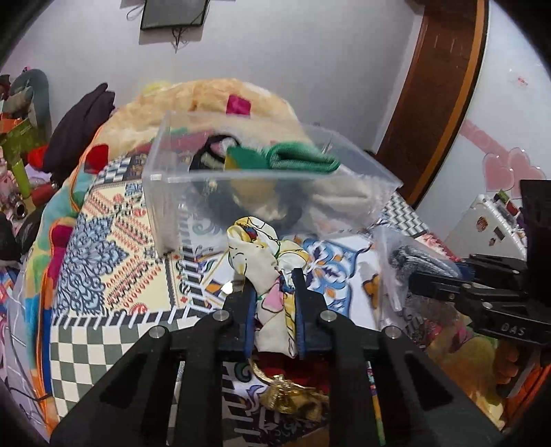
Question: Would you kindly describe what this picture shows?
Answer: A black robotic gripper reaches toward a crumpled, patterned cloth on a table with a floral and checkered covering, with a clear plastic bin of items behind it.

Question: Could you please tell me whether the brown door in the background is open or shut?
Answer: It appears to be open.

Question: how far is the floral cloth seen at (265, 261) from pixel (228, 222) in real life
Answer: about 7.1 centimeters

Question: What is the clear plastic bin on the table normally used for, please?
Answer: Storing or holding items.

